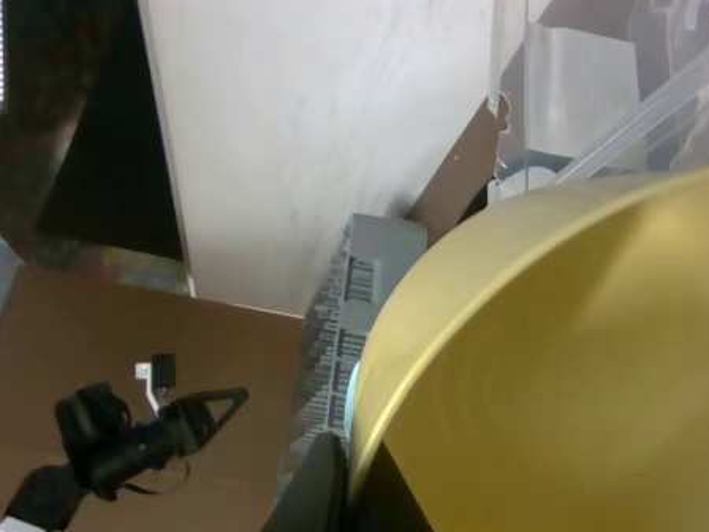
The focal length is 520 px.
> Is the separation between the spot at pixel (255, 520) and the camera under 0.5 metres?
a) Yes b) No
b) No
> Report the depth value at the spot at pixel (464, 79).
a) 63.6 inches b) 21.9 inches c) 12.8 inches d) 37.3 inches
b) 21.9 inches
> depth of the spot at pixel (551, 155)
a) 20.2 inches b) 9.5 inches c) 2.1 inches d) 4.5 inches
b) 9.5 inches
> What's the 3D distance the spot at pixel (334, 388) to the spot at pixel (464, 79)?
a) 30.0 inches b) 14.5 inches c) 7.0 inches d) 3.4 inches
b) 14.5 inches
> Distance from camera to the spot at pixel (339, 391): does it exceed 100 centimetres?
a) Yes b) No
b) No
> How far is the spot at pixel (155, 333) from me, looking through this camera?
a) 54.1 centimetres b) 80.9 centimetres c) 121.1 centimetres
c) 121.1 centimetres
